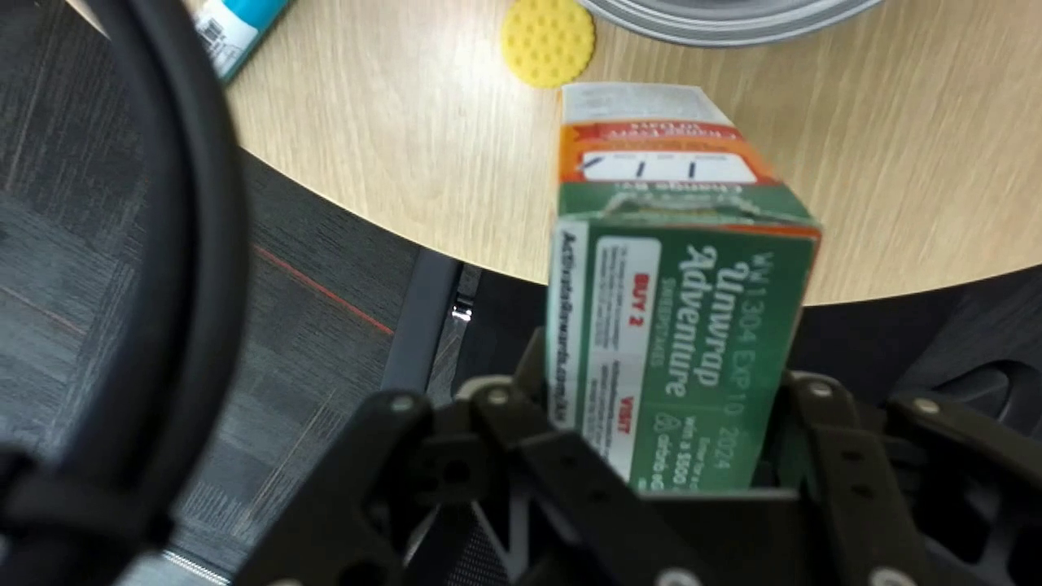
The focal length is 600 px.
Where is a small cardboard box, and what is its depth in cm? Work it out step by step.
Pixel: (689, 234)
Endpoints: (549, 280), (801, 298)
Apparent size = sqrt((801 - 549)^2 + (298 - 280)^2) = 253 px
Actual size ≈ 4.8 cm
Distance = focal length * actual size / apparent size = 600 * 4.8 / 253 = 11.4 cm
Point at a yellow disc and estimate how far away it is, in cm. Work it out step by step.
Pixel: (548, 25)
Endpoints: (501, 43), (593, 43)
Apparent size = 593 - 501 = 92 px
Actual size ≈ 4.7 cm
Distance = focal length * actual size / apparent size = 600 * 4.7 / 92 = 30.7 cm
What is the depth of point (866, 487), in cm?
9.1
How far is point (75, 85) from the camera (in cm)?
108.1
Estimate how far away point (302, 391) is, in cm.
137.2
